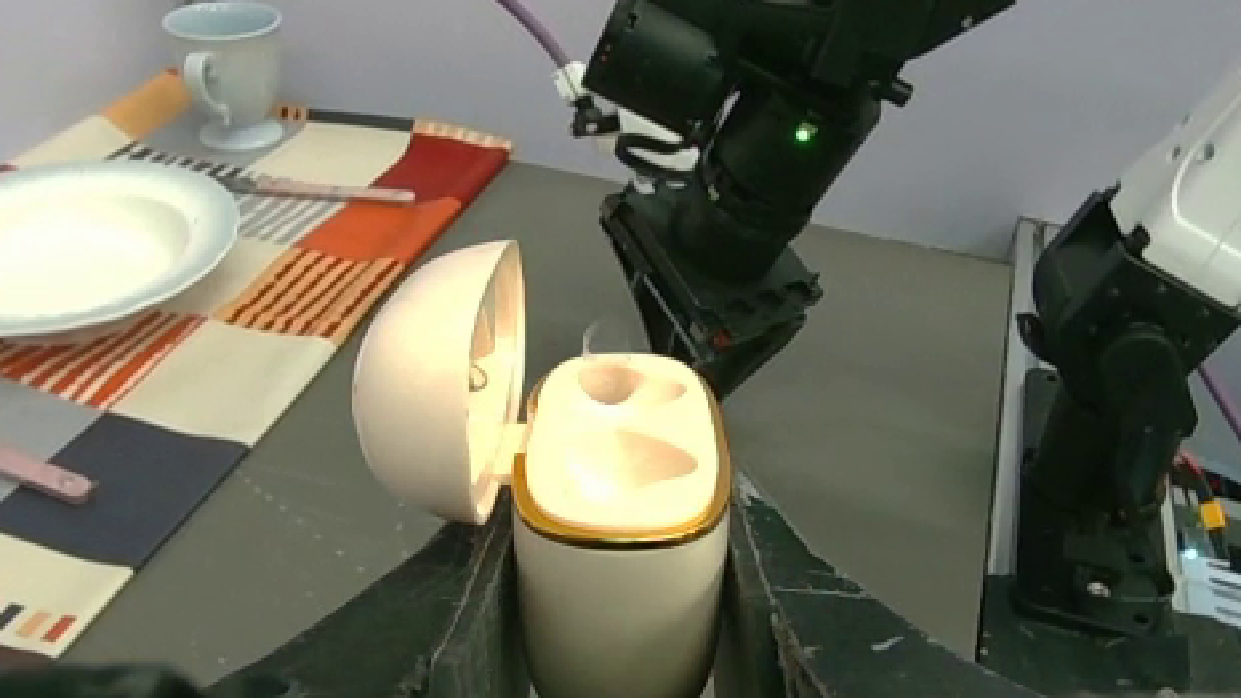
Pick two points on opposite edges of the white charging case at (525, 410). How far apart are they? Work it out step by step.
Real size ≈ 5.2 cm
Endpoints: (421, 270), (712, 661)
Size in the image = √((712 - 421)² + (661 - 270)²) = 487 px
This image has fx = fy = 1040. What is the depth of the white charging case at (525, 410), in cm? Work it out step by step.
Distance = focal length · real size / size in the image = 1040 · 5.2 / 487 = 11.1 cm
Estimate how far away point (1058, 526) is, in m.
0.509
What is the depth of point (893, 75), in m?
0.409
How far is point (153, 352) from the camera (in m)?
0.594
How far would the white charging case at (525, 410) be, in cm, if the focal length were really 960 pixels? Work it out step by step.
Distance = focal length · real size / size in the image = 960 · 5.2 / 487 = 10.3 cm
